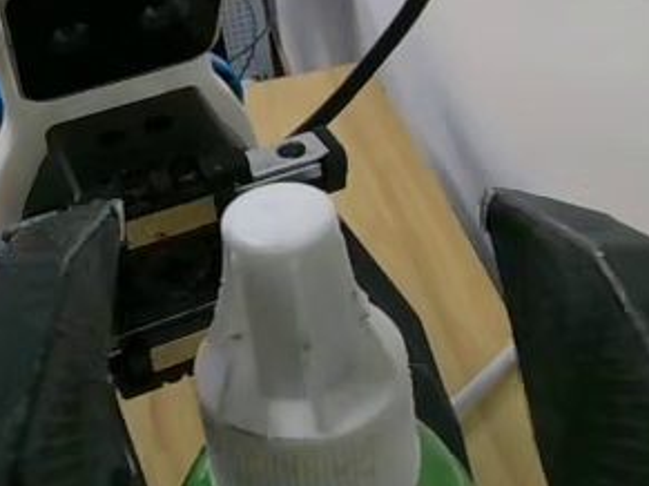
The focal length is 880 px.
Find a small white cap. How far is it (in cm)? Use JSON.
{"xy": [304, 368], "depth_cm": 9.6}
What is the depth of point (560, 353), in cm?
8.2
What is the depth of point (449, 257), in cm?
45.7
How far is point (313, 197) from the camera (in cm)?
9.7
